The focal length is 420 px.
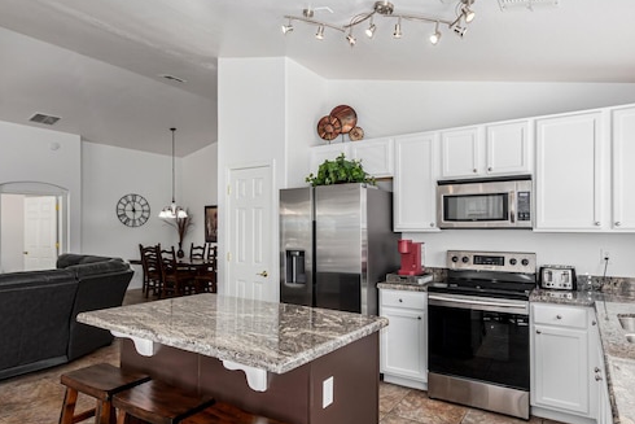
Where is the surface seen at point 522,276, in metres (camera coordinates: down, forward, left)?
(0.55, 3.42, -1.75)

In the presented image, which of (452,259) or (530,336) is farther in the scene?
(452,259)

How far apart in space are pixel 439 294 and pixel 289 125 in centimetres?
220

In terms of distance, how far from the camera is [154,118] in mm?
7507

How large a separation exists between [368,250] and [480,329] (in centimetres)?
108

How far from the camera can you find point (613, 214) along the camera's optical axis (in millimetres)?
2820

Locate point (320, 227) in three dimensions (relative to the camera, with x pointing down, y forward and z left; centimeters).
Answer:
(14, 374, -4)

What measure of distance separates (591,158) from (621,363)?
1.92m

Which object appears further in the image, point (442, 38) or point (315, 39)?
point (315, 39)

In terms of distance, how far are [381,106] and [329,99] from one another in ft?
2.15

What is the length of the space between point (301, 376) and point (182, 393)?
0.64 metres

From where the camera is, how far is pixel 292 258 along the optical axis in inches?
154

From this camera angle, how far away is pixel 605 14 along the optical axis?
2.19 meters

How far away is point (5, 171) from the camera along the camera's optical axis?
6.88m

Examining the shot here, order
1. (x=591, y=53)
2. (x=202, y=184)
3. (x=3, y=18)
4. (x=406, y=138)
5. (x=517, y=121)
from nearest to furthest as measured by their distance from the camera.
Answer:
(x=591, y=53)
(x=517, y=121)
(x=406, y=138)
(x=3, y=18)
(x=202, y=184)

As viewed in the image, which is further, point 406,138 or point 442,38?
point 406,138

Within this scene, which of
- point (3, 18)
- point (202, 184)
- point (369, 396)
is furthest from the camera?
point (202, 184)

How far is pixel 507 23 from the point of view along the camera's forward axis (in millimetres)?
2532

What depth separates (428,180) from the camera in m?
3.68

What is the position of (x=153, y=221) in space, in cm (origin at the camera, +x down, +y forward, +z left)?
(20, 913, 344)

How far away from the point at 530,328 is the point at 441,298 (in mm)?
669

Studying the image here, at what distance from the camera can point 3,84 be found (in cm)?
590

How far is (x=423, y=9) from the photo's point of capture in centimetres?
256
